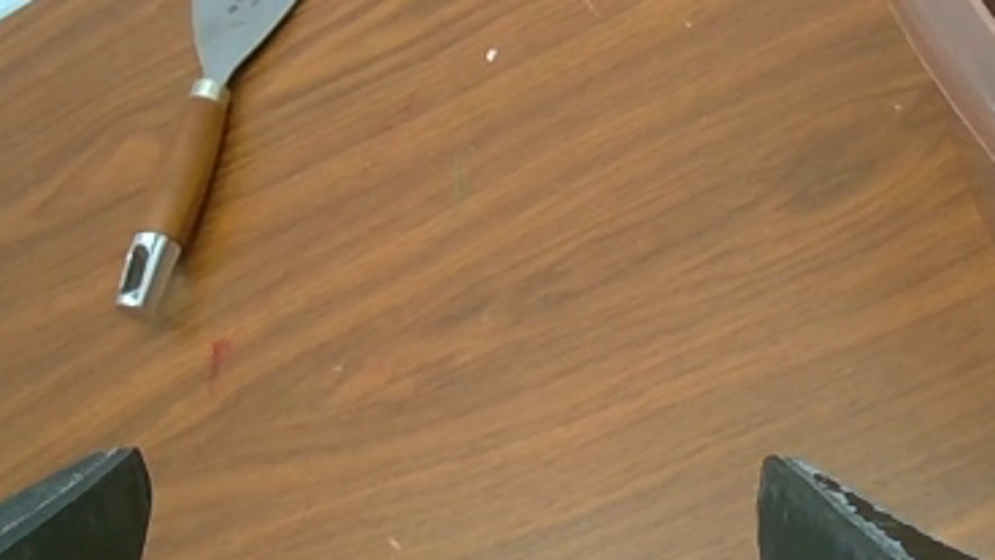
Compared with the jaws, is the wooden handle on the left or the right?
Left.
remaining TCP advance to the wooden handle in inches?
11.6 in.
